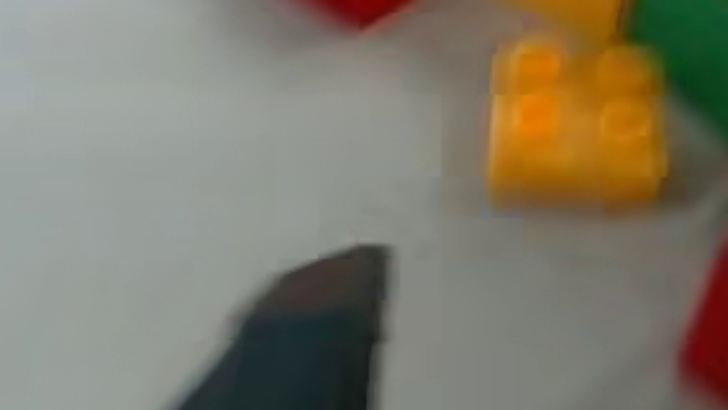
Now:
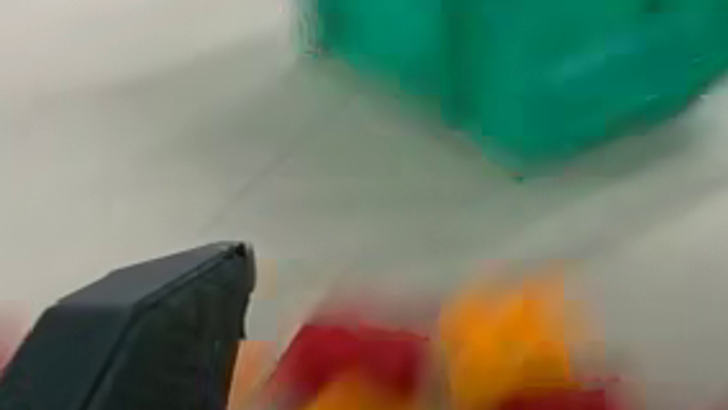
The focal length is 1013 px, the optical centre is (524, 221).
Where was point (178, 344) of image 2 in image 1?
on the gripper
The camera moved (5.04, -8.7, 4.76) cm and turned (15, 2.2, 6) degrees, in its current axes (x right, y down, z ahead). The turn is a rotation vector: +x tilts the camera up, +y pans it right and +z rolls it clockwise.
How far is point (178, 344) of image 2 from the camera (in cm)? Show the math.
Same point in image 1: it moves with the camera, so can't triangulate
Depth by eye: about 8.1 cm
